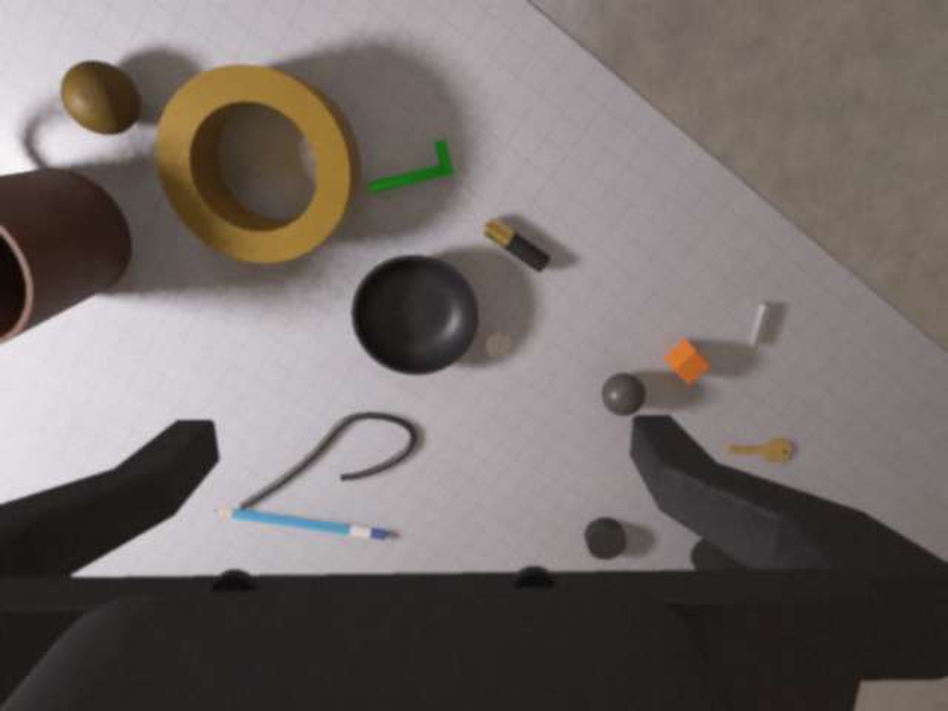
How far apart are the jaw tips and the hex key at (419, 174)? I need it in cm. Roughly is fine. around 32 centimeters
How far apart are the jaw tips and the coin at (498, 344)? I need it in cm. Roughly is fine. around 34 centimeters
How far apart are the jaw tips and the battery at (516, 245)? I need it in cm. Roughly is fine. around 31 centimeters
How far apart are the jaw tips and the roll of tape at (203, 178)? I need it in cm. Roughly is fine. around 33 centimeters
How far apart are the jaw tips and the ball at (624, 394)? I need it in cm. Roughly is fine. around 34 centimeters
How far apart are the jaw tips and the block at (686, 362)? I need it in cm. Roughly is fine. around 36 centimeters
